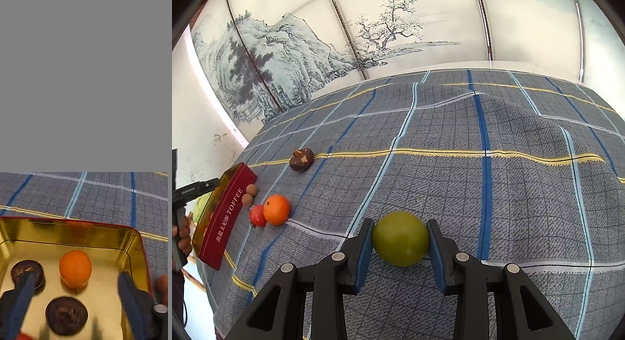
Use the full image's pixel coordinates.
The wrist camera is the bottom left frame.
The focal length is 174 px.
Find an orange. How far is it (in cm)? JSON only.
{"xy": [75, 268], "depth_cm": 17.3}
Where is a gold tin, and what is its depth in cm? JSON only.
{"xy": [49, 229], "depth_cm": 20.4}
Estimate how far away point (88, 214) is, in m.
0.270
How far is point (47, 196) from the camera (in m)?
0.292
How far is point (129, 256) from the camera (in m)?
0.203
